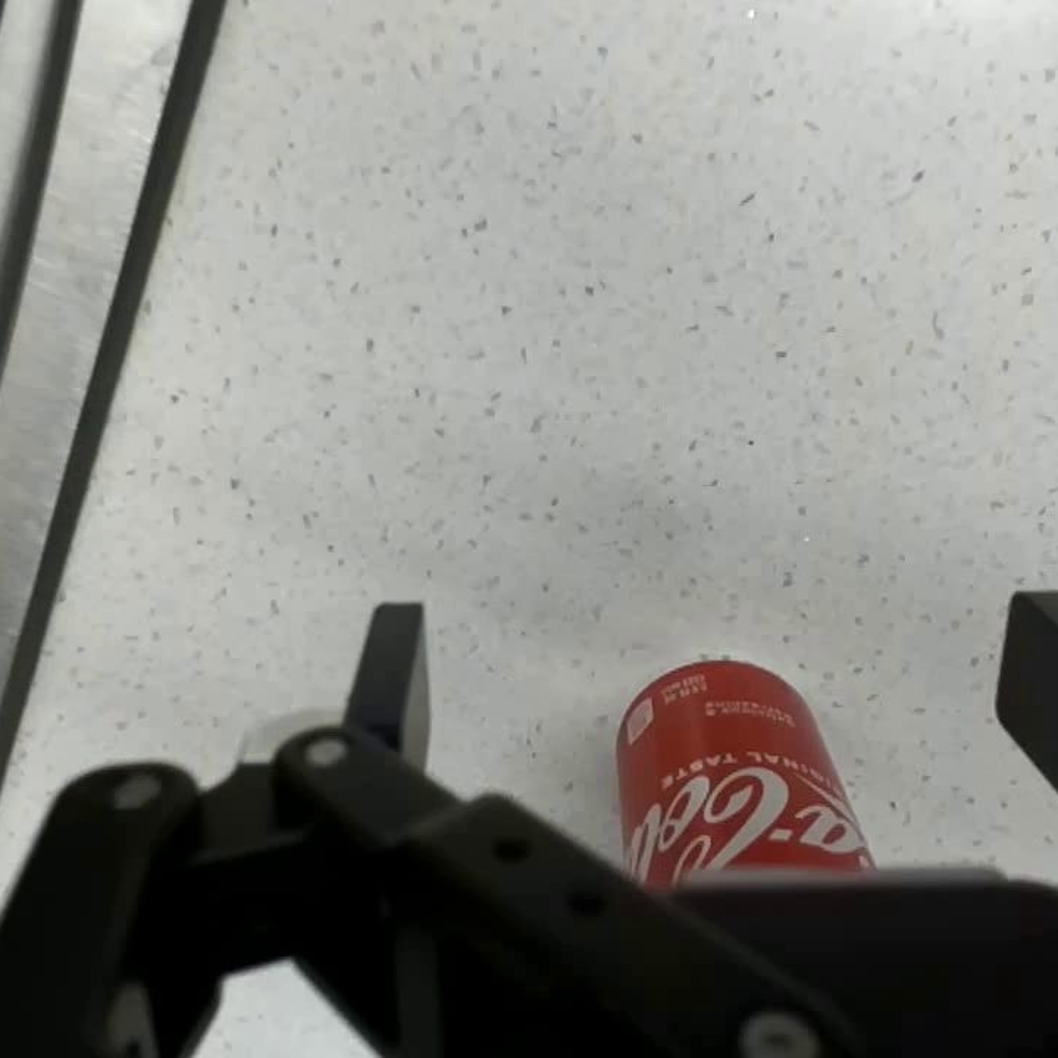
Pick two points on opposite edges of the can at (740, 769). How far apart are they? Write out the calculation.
Physical size ≈ 5.4 cm
Edge pixels: (618, 779), (830, 762)
Size in the image = √((830 - 618)² + (779 - 762)²) = 213 px
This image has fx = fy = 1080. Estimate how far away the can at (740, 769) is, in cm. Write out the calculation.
Distance from the camera = focal length × physical size / size in the image = 1080 × 5.4 / 213 = 27.4 cm
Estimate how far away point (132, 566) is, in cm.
29.3
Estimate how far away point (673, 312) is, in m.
0.266
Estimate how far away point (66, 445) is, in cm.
26.8
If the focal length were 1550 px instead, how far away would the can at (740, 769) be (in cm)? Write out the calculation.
Distance from the camera = focal length × physical size / size in the image = 1550 × 5.4 / 213 = 39.3 cm
